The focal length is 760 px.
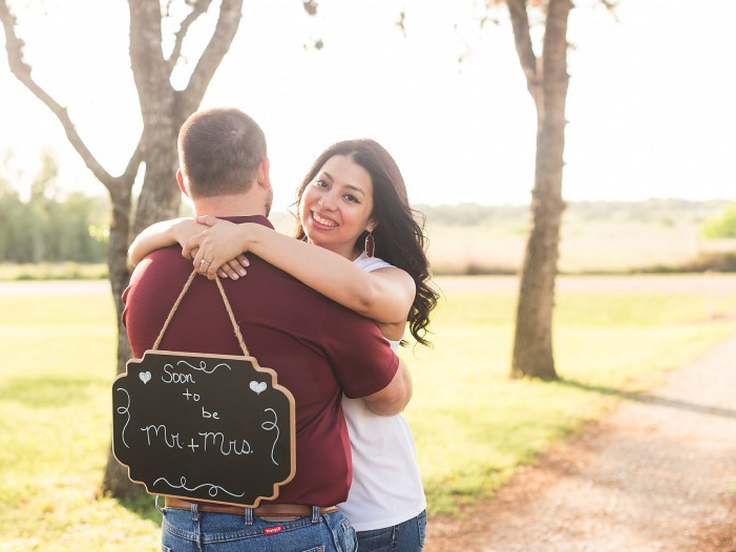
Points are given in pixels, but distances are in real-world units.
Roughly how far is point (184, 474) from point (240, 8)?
434cm

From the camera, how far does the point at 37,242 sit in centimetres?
6155

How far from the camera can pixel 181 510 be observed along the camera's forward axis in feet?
6.37

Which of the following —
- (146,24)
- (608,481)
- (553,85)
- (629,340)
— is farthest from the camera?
(629,340)

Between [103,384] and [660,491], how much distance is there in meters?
8.38

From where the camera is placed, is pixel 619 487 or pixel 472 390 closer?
pixel 619 487

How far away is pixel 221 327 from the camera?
70.8 inches

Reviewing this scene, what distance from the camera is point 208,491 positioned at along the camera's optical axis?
186cm

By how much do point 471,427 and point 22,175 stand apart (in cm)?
5988

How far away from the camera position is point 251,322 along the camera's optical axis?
69.5 inches

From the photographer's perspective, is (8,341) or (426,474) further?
(8,341)

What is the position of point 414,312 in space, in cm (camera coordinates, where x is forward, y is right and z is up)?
(262, 16, -13)

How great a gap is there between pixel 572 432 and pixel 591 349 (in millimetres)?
6634

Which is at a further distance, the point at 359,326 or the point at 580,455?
the point at 580,455

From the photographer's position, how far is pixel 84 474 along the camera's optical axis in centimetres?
659

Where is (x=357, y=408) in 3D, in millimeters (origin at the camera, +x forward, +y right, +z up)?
(2093, -29, -366)

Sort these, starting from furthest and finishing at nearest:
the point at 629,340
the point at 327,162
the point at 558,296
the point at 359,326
the point at 558,296 → the point at 629,340 → the point at 327,162 → the point at 359,326

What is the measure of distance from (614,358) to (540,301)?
10.3 feet

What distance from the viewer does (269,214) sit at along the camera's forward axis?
2.01 metres

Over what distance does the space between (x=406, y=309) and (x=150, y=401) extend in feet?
2.31

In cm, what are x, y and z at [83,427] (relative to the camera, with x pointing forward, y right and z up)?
(852, -321, -171)

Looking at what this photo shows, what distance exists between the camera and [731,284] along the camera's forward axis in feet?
94.3

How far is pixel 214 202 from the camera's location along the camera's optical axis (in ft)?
6.32
